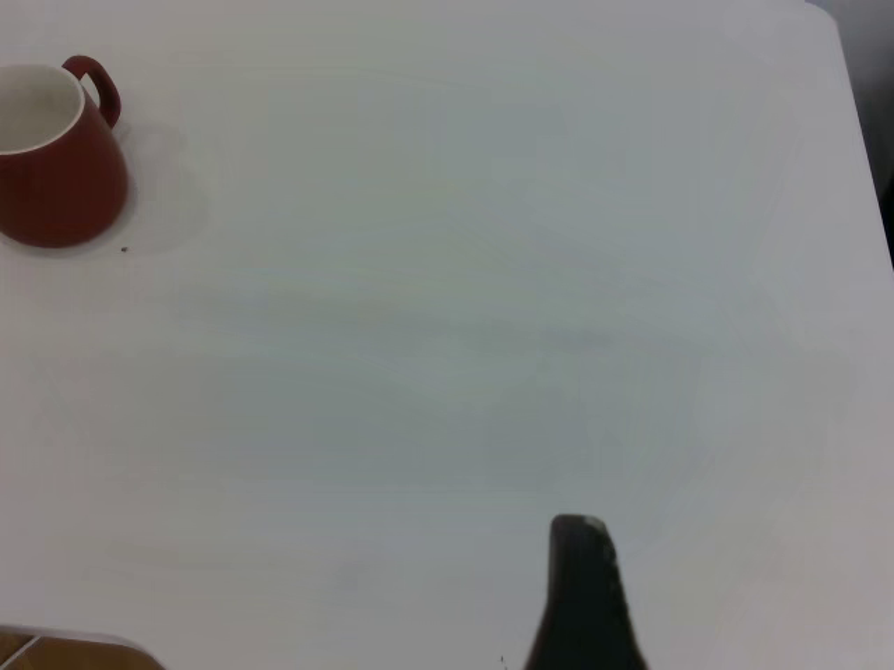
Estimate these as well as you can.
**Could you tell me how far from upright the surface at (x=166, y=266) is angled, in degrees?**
90°.

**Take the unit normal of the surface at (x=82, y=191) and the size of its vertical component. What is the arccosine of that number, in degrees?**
89°.

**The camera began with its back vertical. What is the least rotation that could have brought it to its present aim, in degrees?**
60°.

